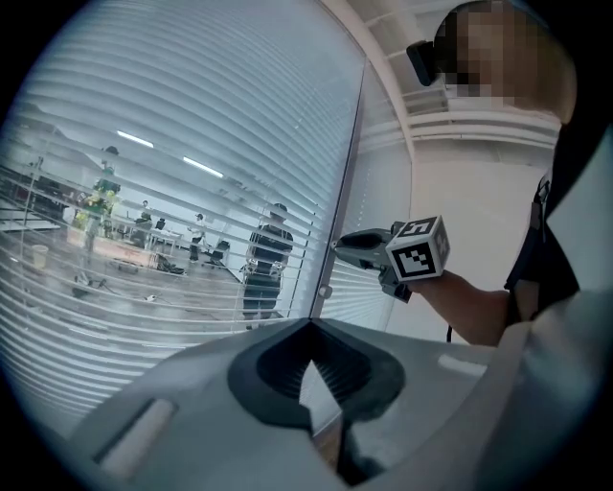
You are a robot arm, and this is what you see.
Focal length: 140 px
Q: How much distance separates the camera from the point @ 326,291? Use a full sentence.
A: The point @ 326,291 sits 12.7 in from the camera.
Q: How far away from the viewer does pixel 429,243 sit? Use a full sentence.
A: Pixel 429,243 lies at roughly 5.7 in from the camera.
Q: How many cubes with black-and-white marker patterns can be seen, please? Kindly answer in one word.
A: One
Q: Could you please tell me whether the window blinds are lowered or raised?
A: The window blinds are lowered.
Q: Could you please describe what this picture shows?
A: A fisheye view from a gripper shows a person with a head-mounted device holding another gripper with a marker cube, beside a window with white blinds that looks onto a room with people in it.
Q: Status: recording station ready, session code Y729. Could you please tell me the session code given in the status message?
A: The session code is Y729.
